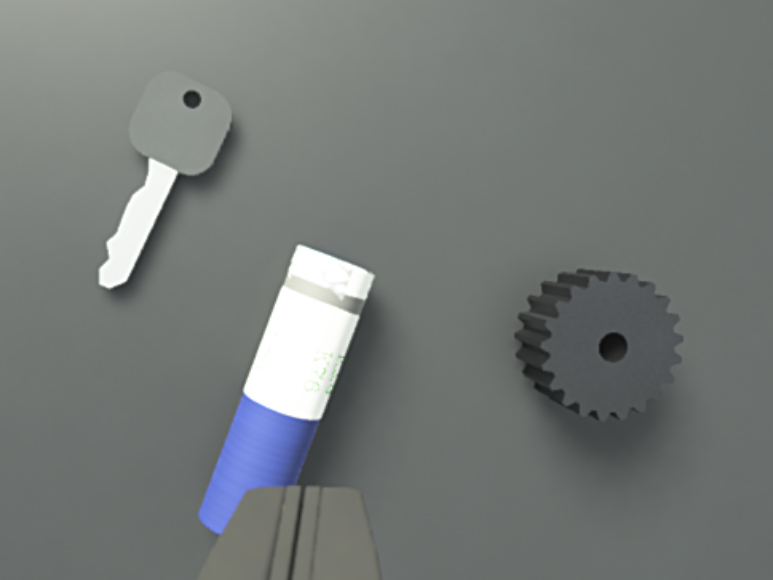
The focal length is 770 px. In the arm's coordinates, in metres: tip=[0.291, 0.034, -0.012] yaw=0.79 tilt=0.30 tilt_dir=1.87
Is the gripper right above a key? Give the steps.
Key: pixel (170, 155)
Spot straight below the gripper: (291, 423)
Gap right in the picture ≈ -0.026 m
Gap up in the picture ≈ 0.057 m
Picture right, in the arm's axes = (cos(yaw), sin(yaw)) = (cos(0.79), sin(0.79)) = (0.704, 0.710)
Picture up, in the arm's axes = (-sin(yaw), cos(yaw)) = (-0.710, 0.704)
Move = gap right × picture right + gap up × picture up = -0.026 × (0.704, 0.710) + 0.057 × (-0.710, 0.704) = (-0.059, 0.022) m
Target = tip + move = (0.291, 0.034) + (-0.059, 0.022) = (0.232, 0.056) m
Distance to move = √((-0.059)² + 0.022²) = 0.063 m
Lined up (within 0.02 m)? 0.063 ≥ 0.02, so no
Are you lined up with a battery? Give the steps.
Battery: pixel (288, 381)
Spot straight below the gripper: (291, 423)
Gap right in the picture ≈ -0.001 m
Gap up in the picture ≈ 0.009 m
Picture right, in the arm's axes = (cos(yaw), sin(yaw)) = (cos(0.79), sin(0.79)) = (0.704, 0.710)
Picture up, in the arm's axes = (-sin(yaw), cos(yaw)) = (-0.710, 0.704)
Move = gap right × picture right + gap up × picture up = -0.001 × (0.704, 0.710) + 0.009 × (-0.710, 0.704) = (-0.007, 0.006) m
Target = tip + move = (0.291, 0.034) + (-0.007, 0.006) = (0.284, 0.040) m
Distance to move = √((-0.007)² + 0.006²) = 0.009 m
Lined up (within 0.02 m)? 0.009 < 0.02, so yes
